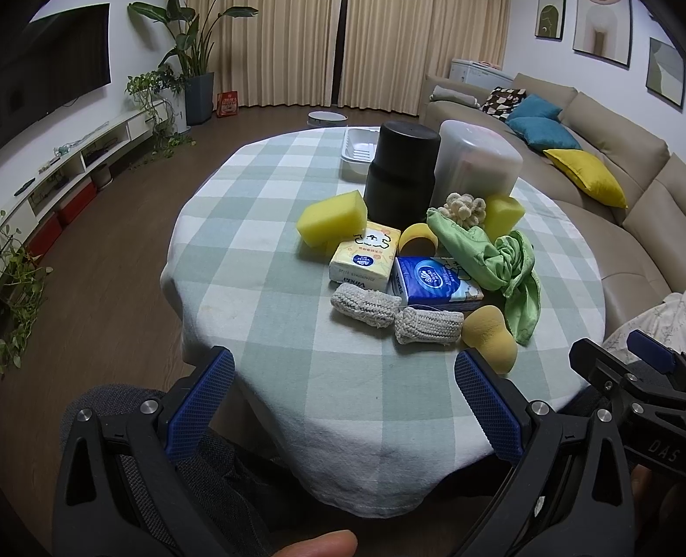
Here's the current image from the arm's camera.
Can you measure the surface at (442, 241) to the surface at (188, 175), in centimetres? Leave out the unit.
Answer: 160
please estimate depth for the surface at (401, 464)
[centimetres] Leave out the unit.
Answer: 15
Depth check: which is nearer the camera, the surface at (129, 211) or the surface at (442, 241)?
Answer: surface at (442, 241)
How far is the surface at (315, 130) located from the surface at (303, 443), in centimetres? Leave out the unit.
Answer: 61
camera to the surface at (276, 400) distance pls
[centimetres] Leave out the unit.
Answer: 17
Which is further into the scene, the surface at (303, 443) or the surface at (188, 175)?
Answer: surface at (188, 175)
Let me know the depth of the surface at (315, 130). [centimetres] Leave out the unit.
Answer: 56
